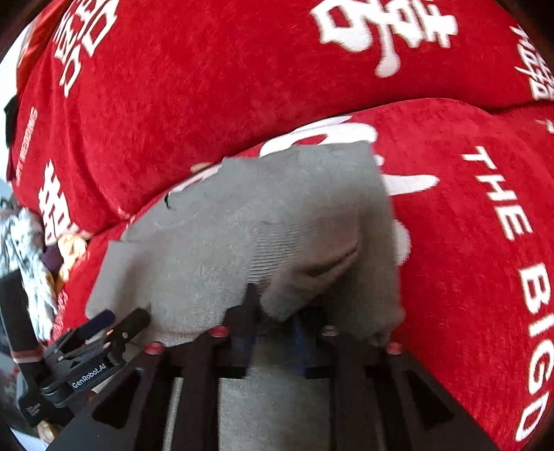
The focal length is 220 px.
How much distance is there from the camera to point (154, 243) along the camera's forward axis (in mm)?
242

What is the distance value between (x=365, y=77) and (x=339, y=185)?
154 mm

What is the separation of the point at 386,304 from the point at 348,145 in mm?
143

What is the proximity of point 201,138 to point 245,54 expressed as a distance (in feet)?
0.43

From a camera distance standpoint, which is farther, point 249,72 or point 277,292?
point 249,72

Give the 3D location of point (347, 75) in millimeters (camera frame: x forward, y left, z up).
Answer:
(190, -79, 168)

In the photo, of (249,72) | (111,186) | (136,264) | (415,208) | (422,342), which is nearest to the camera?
(422,342)

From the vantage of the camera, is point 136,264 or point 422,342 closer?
point 422,342

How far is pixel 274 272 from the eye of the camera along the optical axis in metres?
0.13

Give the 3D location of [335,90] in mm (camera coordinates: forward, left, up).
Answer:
(210, -68, 157)

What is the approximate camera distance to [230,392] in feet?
0.35

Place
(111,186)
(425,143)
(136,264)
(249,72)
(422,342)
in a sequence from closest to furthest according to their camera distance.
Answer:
(422,342) < (425,143) < (249,72) < (136,264) < (111,186)

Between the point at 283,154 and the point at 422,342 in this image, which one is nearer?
the point at 422,342

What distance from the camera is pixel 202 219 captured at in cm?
21.8

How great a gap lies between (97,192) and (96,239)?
22.1 centimetres

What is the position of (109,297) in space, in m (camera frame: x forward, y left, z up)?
(0.220, 0.230, -0.096)

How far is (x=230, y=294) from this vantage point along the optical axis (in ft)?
0.46

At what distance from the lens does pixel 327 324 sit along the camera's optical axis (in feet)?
0.28

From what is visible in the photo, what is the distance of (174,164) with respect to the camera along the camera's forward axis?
305 millimetres

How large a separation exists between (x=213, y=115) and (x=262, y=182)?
121 mm

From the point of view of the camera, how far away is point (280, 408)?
9.0 centimetres

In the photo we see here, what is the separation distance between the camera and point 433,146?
158 millimetres

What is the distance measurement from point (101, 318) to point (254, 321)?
0.717 feet
